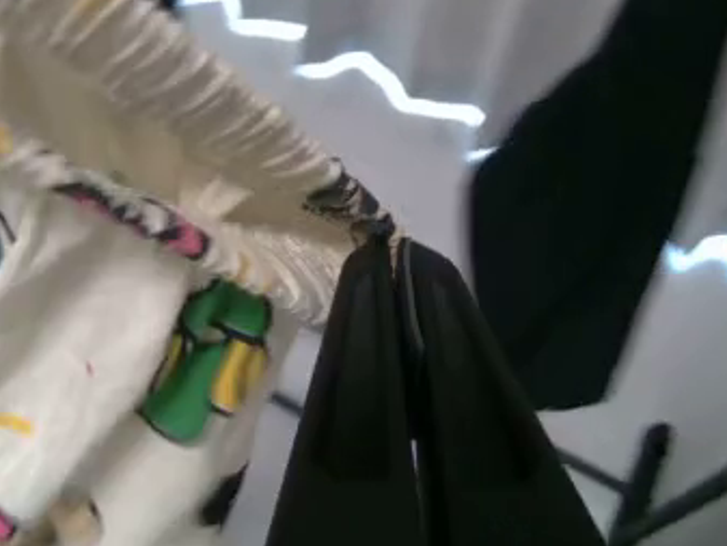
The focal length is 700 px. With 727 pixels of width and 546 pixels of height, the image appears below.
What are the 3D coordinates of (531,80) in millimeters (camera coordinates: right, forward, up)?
(300, 1258, 343)

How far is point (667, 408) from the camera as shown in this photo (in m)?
1.132

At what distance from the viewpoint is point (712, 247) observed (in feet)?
4.246

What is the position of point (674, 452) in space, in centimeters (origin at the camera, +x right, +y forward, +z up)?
(48.7, 109.8, -28.2)

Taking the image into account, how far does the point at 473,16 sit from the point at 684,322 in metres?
0.653

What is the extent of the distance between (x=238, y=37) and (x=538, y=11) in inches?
25.94

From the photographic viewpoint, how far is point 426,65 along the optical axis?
4.483 feet

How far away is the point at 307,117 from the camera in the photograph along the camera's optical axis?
4.626 ft

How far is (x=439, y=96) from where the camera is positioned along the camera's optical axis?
1413 millimetres

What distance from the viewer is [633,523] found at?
1.000 meters

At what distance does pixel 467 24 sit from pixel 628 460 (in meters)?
0.798

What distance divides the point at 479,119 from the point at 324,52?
354 millimetres

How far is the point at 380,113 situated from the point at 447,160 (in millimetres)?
173

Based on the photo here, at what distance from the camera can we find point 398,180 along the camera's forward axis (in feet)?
4.447

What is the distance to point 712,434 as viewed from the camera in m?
1.117

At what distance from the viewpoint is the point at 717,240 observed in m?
1.294

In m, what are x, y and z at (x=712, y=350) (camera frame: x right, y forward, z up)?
(0.589, 1.185, -0.132)

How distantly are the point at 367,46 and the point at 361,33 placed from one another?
30 millimetres
